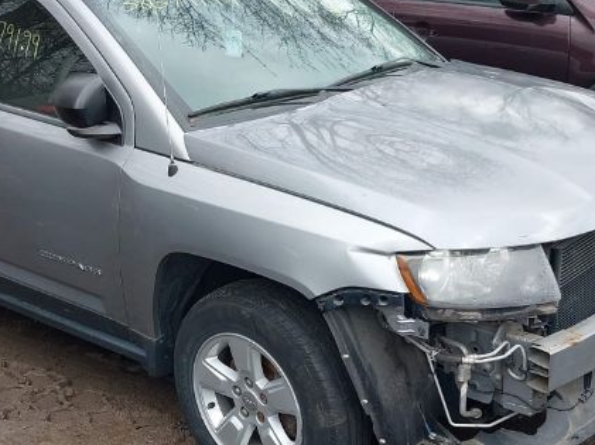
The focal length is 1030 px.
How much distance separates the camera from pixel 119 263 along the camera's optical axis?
3.73 m

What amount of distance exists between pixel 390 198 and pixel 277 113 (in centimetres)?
78

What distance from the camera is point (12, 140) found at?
157 inches

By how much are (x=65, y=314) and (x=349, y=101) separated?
55.8 inches

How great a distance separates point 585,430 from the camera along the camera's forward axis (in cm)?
330

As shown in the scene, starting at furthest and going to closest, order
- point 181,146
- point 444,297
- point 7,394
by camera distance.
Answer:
point 7,394 → point 181,146 → point 444,297

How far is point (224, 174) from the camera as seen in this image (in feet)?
11.1

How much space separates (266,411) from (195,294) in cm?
56

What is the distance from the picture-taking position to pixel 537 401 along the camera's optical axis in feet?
10.1

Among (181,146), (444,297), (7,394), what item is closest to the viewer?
(444,297)

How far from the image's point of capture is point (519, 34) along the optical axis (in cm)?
643

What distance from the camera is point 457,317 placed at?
298cm

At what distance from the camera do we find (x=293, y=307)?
10.7 ft

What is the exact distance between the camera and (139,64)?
3707 millimetres

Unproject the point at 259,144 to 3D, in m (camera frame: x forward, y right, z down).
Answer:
(3.44, -0.13, -0.26)

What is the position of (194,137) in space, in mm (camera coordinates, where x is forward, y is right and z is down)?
(3517, -354, -290)

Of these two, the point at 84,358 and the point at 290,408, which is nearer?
the point at 290,408

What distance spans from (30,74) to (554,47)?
11.4ft

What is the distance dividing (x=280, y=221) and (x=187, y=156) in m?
0.50

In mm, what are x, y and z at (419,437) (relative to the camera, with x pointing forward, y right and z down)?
(3151, 366, 651)

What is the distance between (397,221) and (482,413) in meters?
0.73

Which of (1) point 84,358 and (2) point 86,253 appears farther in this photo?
(1) point 84,358

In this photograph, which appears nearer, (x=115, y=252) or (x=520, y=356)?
(x=520, y=356)
